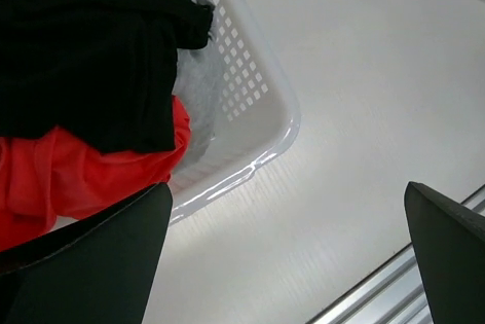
**Question:** Panning which way, right or left, would carry the black garment at (77, 18) out of view before it ever reaches the centre?
**Answer:** right

**Question:** If someone blew on the black garment at (77, 18) from the side facing away from the middle of the photo, which way would it drift in the image, left or right?
**Answer:** right

